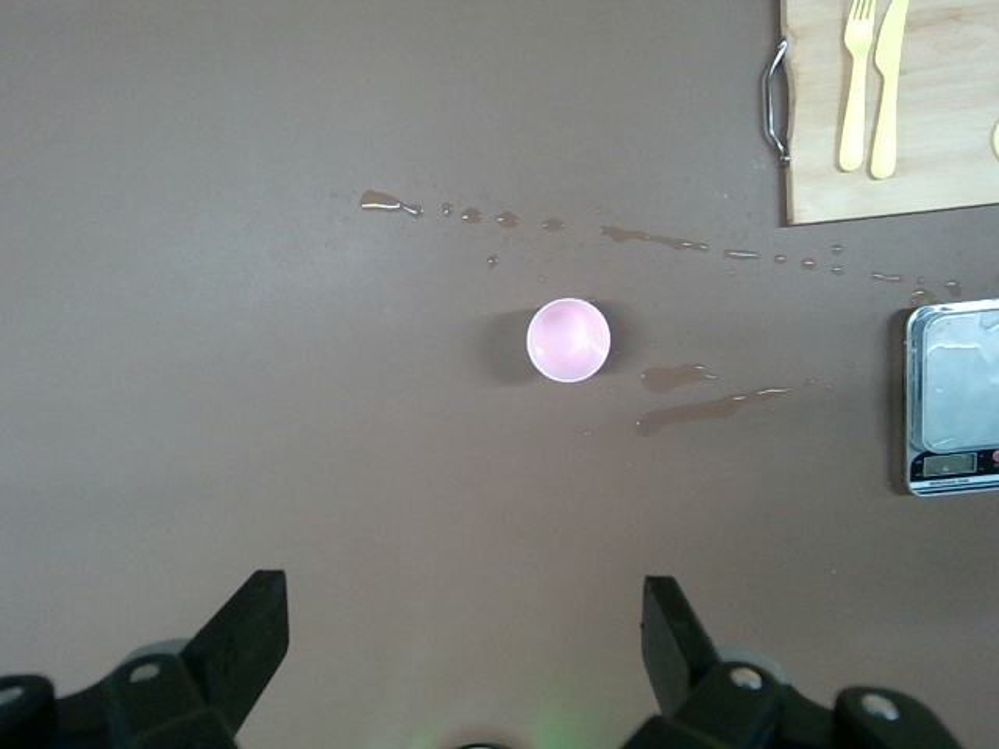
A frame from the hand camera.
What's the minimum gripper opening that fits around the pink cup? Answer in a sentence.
I'd say 0.080 m.
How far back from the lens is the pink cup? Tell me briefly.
About 0.599 m from the camera.
